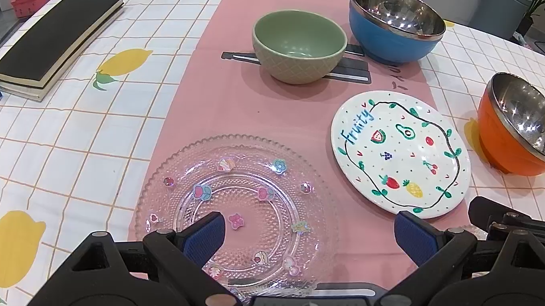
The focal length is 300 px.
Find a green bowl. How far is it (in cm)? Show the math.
Pixel: (299, 46)
Opposite edges: (252, 47), (345, 47)
Size in pixels = 345 - 252 = 93 px
True size: about 9.6 cm
Depth = focal length * true size / size in pixels = 300 * 9.6 / 93 = 31.0 cm
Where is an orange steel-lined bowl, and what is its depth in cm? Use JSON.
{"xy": [524, 125], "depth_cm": 28.2}
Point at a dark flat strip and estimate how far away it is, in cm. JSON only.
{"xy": [347, 72], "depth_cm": 35.5}
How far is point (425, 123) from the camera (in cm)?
31.5
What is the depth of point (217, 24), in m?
0.383
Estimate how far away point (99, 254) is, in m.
0.076
